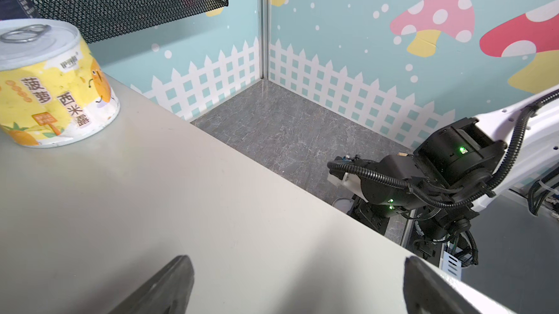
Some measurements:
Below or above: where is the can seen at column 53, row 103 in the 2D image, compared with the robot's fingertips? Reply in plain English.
The can seen at column 53, row 103 appears above the robot's fingertips in the 2D image.

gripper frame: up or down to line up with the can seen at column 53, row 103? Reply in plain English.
In the gripper frame, pointing straight at the can seen at column 53, row 103 requires the gripper to move up.

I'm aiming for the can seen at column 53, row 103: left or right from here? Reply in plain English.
Measured against the claw, the can seen at column 53, row 103 lies left.

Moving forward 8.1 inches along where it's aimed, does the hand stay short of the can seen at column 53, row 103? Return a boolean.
False

